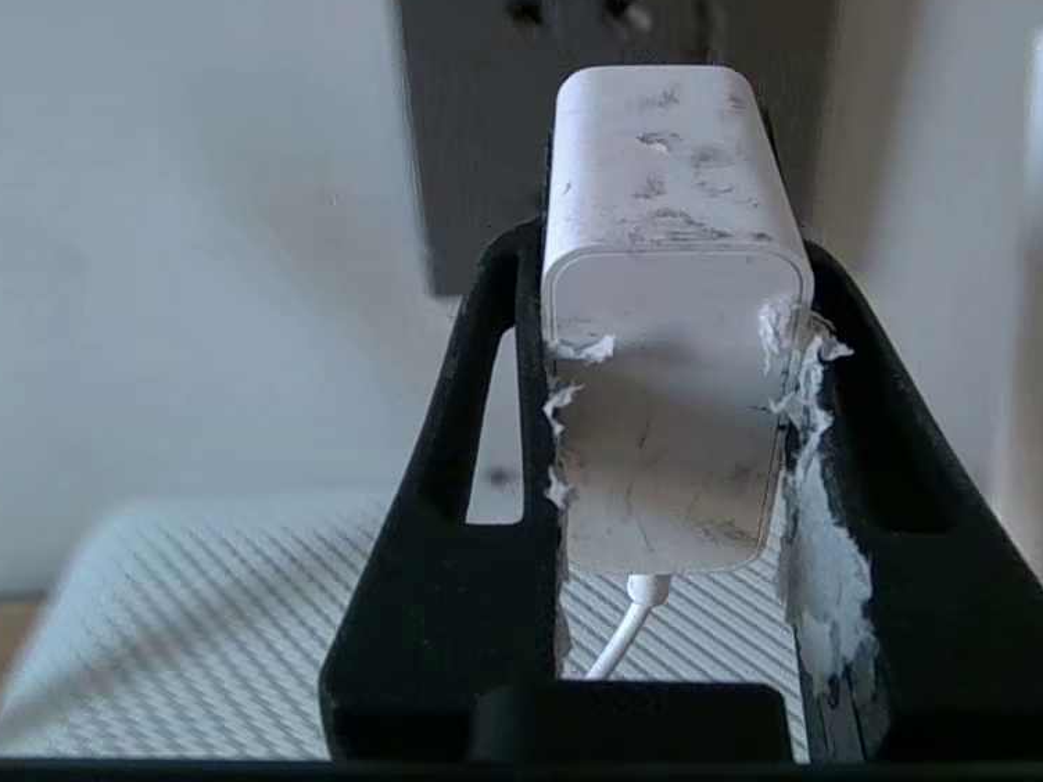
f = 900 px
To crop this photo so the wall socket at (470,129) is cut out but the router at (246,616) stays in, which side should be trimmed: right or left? Right
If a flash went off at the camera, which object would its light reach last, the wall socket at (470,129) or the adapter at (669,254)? The wall socket
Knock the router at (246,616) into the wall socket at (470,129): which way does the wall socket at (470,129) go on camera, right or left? Right
